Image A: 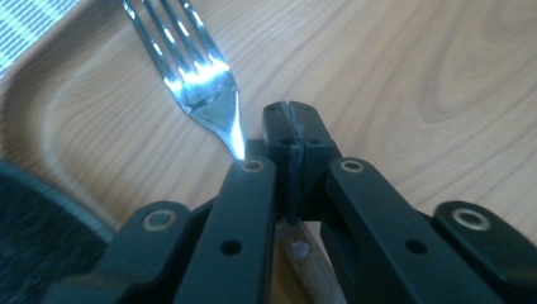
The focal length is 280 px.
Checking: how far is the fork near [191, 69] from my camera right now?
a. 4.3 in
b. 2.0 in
a.

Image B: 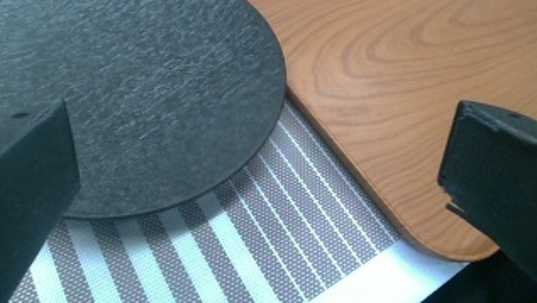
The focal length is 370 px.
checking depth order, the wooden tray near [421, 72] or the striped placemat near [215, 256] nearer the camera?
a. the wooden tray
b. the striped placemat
b.

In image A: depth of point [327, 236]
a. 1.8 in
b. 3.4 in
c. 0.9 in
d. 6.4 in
b.

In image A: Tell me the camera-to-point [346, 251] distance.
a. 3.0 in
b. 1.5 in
a.

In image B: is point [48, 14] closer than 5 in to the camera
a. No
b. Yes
a.

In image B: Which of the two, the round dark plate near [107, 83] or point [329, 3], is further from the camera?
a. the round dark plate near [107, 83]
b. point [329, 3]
b.

